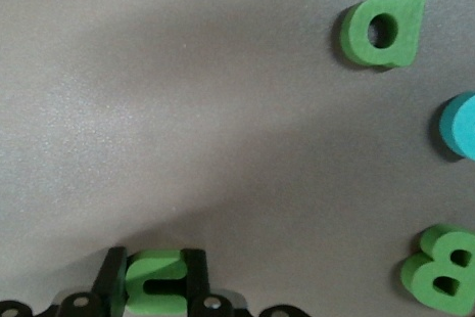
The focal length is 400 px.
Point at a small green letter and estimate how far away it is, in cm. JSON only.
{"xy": [444, 275], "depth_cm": 14.6}
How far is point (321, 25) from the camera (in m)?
0.144
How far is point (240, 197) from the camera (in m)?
0.152
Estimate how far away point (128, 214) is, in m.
0.155
